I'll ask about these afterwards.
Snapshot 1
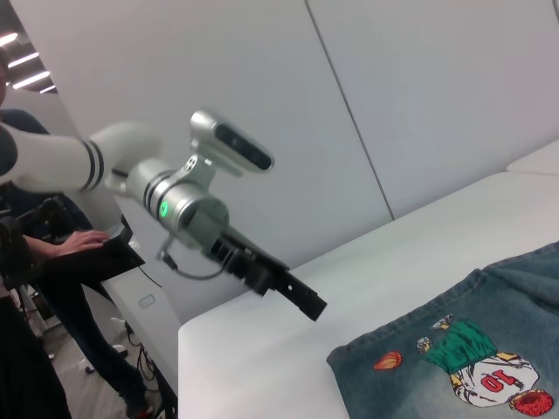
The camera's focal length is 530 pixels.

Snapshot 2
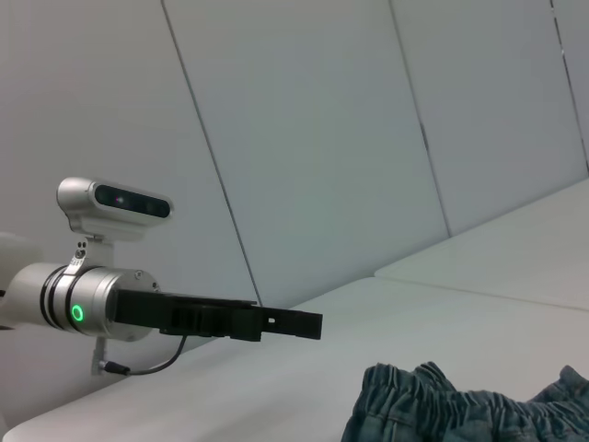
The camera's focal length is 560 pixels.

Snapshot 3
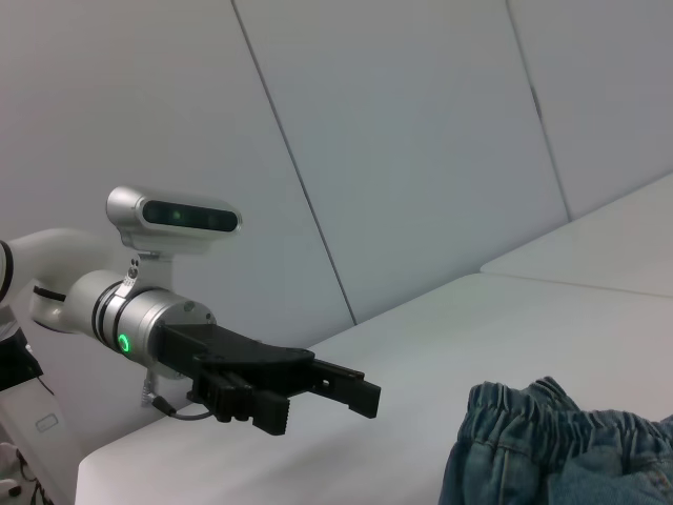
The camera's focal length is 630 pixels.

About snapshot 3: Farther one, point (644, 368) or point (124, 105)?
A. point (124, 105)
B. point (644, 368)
A
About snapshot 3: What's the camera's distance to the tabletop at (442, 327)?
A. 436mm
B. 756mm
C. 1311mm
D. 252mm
B
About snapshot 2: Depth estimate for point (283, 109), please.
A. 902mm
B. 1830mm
A
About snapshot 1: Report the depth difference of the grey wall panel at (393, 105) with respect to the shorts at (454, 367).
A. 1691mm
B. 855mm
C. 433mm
C
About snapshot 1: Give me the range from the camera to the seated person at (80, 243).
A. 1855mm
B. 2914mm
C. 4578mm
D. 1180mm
A
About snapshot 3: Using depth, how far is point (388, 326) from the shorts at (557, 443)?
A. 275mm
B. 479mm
B
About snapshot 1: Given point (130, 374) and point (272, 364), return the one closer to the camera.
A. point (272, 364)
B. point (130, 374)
A
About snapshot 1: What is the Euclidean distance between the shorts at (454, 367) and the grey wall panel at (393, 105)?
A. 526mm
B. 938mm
A
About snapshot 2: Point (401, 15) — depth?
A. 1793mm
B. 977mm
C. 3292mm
B
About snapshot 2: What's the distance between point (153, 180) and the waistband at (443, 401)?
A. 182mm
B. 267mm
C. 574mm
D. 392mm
C
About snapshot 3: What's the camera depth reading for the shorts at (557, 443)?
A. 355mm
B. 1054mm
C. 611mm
A
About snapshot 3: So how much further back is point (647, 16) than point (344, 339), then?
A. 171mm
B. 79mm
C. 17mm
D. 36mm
A
